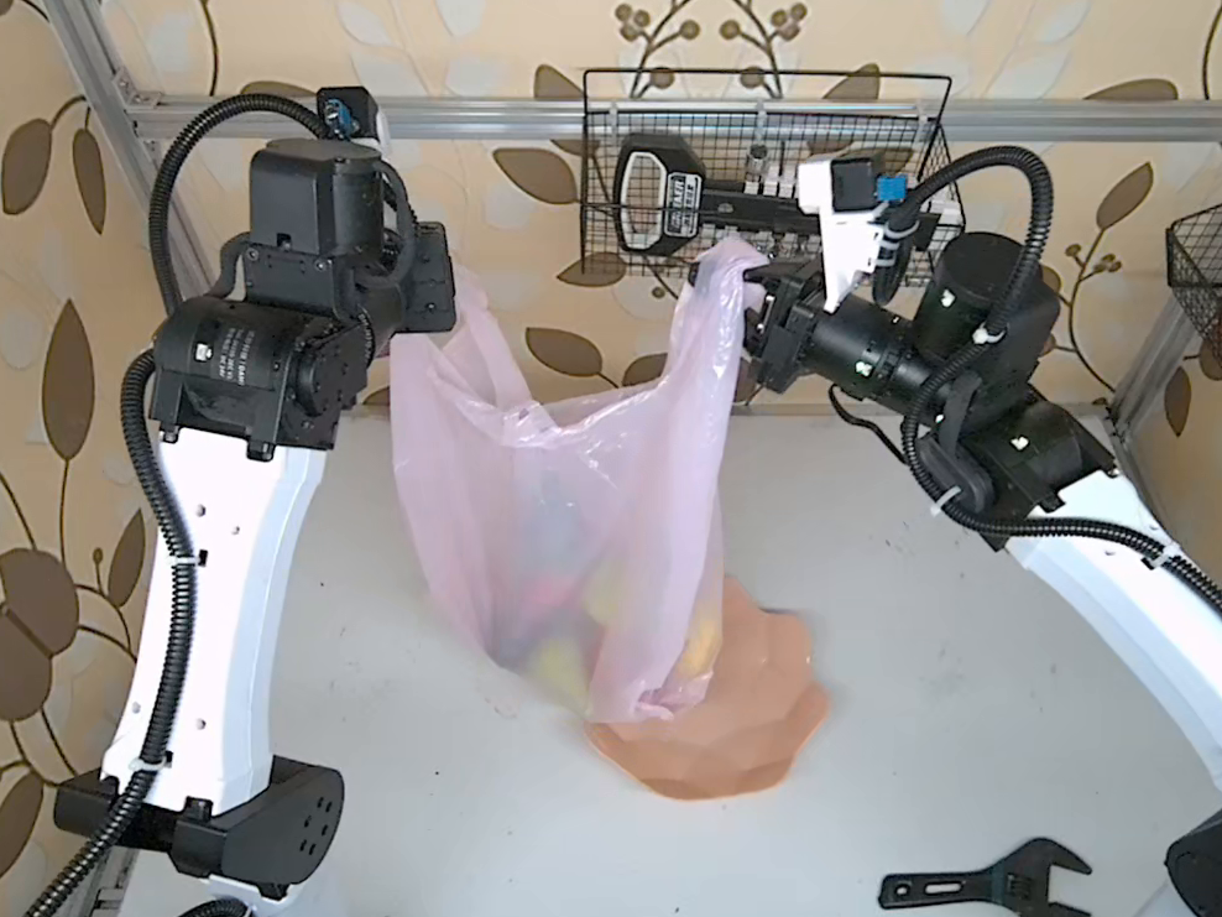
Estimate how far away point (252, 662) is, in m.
0.445
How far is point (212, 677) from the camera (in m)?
0.424
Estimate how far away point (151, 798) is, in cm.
42.8
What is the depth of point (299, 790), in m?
0.486
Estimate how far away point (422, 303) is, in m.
0.589
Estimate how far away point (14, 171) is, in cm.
79.8
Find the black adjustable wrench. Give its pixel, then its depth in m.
(1022, 876), 0.834 m
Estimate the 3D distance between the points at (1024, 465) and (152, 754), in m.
0.479
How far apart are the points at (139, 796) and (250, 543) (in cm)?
12.6
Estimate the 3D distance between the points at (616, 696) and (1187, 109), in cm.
82.7
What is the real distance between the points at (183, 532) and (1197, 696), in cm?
50.6
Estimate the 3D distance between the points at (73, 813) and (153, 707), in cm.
6.7
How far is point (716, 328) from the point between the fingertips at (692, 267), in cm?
5.3
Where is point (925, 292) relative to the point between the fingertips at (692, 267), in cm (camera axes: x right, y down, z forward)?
12.8, 4.2, -10.6
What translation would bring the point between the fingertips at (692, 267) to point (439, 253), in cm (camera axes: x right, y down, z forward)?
-16.3, 0.5, -5.7
